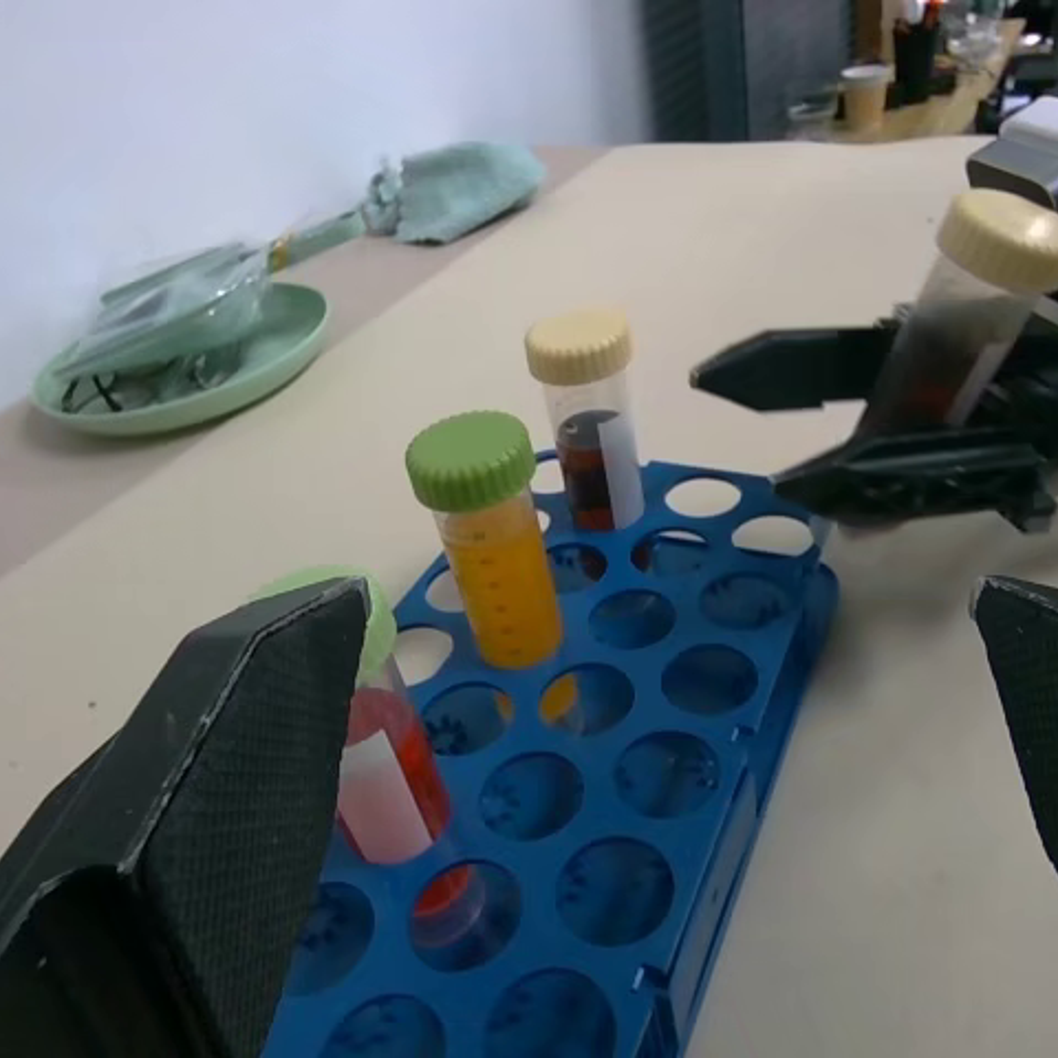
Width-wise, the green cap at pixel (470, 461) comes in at 3.3 cm.
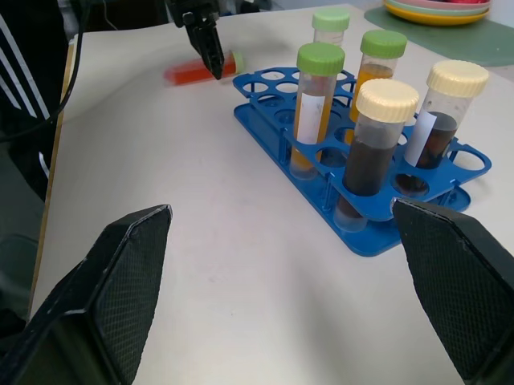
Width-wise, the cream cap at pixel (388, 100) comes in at 3.3 cm.
